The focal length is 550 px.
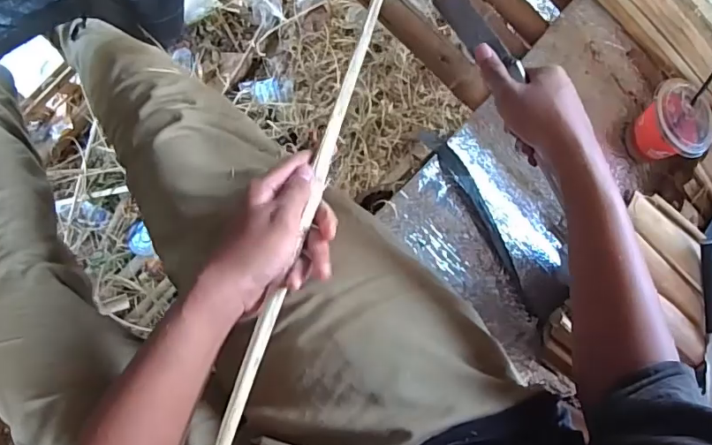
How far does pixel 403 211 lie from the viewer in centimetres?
61.3

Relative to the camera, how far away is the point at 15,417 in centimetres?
41.5

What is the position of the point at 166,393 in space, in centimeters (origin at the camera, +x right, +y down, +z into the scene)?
(-13.7, 12.9, 37.0)

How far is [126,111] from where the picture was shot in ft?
1.84

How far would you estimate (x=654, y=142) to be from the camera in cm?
59.2

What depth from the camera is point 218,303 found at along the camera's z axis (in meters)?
0.39

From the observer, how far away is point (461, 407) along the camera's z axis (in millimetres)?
420

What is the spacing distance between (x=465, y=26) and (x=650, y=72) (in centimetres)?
35.9

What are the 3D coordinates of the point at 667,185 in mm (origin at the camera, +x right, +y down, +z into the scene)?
(415, -40, 635)

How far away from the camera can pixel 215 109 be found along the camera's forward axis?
1.898ft

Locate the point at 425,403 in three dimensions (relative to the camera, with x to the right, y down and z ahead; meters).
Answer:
(0.056, 0.144, 0.413)

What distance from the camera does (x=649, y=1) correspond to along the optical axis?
0.60 m

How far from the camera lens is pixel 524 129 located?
1.477 feet
